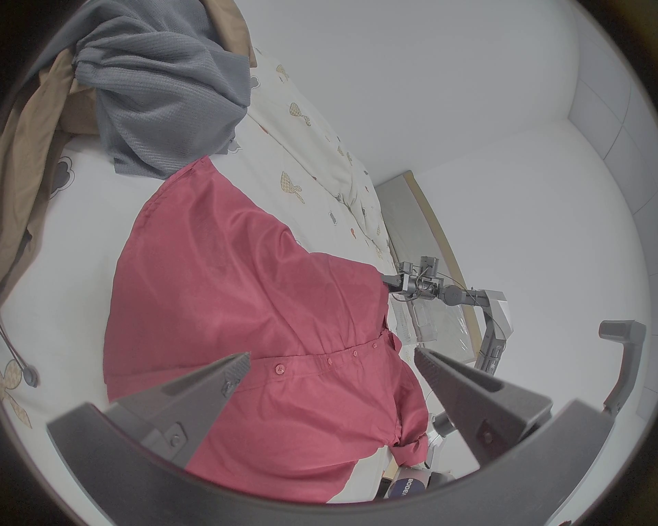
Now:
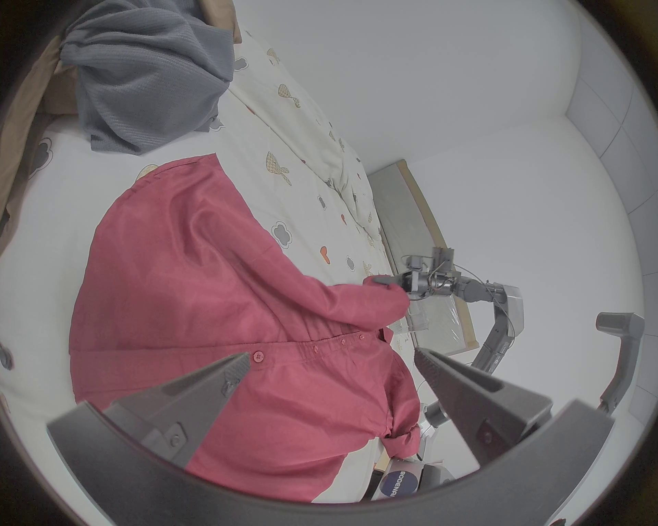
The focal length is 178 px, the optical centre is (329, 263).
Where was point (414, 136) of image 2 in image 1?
[420, 148]
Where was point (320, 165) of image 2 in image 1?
[330, 181]
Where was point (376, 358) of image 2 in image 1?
[385, 368]
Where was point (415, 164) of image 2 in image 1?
[421, 175]
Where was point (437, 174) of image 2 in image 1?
[443, 184]
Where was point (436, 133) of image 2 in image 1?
[442, 144]
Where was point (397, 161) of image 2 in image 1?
[404, 172]
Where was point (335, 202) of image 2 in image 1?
[345, 217]
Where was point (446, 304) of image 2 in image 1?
[454, 314]
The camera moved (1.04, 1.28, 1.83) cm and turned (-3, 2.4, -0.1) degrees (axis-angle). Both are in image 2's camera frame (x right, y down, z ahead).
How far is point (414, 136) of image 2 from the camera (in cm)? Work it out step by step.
In image 1: (420, 148)
Lens distortion: too large to triangulate
Depth by eye ≈ 107.2 cm
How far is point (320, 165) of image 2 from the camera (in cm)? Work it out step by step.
In image 1: (330, 181)
Lens distortion: too large to triangulate
Depth by eye ≈ 53.8 cm
